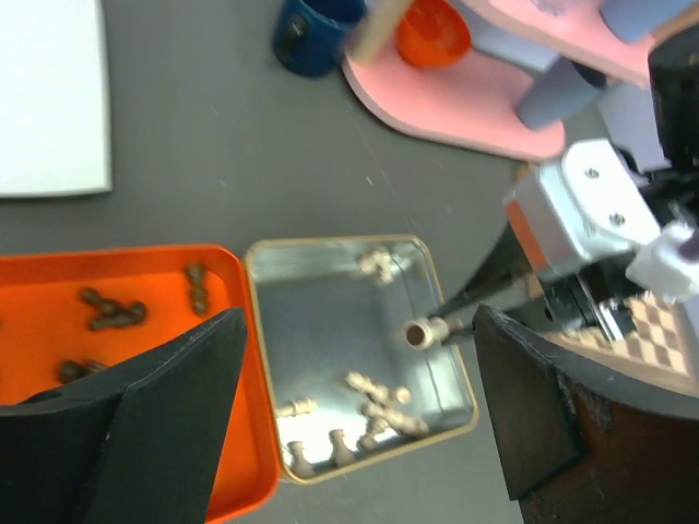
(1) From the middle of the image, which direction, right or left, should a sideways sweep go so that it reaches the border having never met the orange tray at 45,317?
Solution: right
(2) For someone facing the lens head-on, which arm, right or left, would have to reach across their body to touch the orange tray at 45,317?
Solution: left
